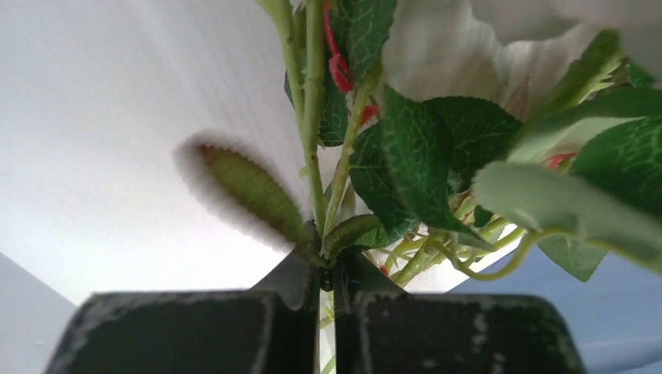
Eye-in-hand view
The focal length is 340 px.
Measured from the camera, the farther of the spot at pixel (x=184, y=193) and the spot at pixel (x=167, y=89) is the spot at pixel (x=184, y=193).
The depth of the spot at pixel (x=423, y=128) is 87 millimetres.
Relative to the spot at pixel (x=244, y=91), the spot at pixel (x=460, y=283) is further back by 70 millimetres.
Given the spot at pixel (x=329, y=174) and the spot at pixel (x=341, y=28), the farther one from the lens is the spot at pixel (x=329, y=174).
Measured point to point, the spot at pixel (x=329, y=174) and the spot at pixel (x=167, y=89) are 60 millimetres apart.
